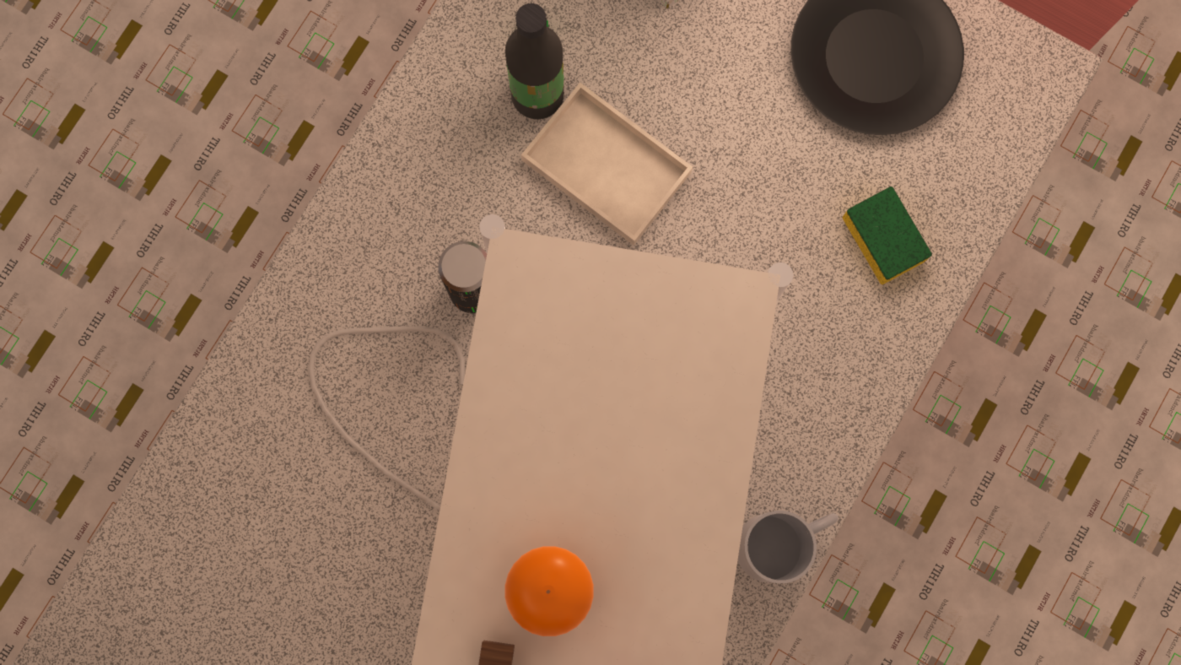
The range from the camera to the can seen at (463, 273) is 4.9 feet.
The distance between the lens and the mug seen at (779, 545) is 5.2 feet.
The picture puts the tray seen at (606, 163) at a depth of 5.4 feet.
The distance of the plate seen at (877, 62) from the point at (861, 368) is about 1.1 feet.
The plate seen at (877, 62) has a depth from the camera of 5.4 feet.
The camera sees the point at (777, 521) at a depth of 5.2 feet.
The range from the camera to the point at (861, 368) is 5.3 feet.
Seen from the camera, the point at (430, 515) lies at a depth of 5.2 feet.
